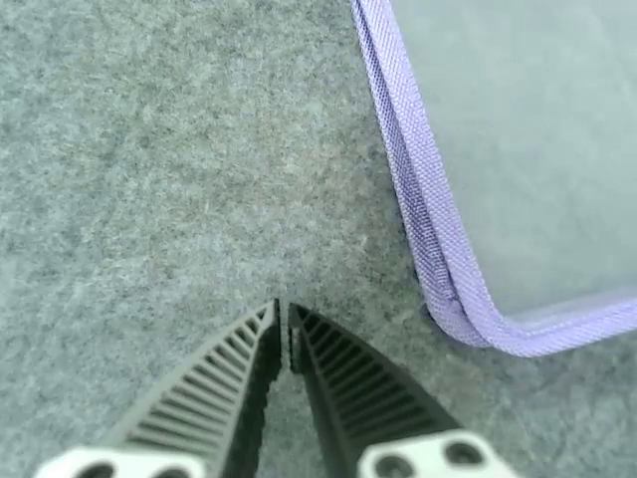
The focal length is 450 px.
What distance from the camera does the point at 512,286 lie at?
0.565ft

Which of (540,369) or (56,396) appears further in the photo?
(540,369)

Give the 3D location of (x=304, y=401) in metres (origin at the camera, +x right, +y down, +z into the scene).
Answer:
(-0.004, 0.052, 0.146)

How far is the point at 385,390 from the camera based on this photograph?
92 mm

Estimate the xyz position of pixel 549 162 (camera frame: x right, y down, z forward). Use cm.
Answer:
(9.8, -3.3, 19.0)

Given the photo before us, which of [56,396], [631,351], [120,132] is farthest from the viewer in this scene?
[631,351]

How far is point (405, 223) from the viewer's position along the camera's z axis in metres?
0.166

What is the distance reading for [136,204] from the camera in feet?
0.490

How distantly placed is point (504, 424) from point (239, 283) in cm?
10.5

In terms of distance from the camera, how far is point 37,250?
0.140 m

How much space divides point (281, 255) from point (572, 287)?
0.381ft

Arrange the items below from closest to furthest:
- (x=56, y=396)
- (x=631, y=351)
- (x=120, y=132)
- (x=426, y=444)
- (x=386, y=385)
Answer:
(x=426, y=444) → (x=386, y=385) → (x=56, y=396) → (x=120, y=132) → (x=631, y=351)

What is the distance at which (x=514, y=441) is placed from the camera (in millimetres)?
158

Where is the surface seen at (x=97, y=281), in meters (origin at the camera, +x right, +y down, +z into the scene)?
(-0.069, 0.013, 0.141)

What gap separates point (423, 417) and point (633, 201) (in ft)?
0.555

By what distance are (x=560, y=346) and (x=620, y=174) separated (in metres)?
0.090

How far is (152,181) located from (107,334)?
0.168 feet

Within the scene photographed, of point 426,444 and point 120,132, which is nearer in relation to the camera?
point 426,444

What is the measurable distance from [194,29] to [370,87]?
0.070m

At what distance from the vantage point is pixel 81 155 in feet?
0.490

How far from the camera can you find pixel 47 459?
12.7 cm

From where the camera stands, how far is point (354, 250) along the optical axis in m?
0.162

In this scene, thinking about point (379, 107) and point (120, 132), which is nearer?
point (120, 132)
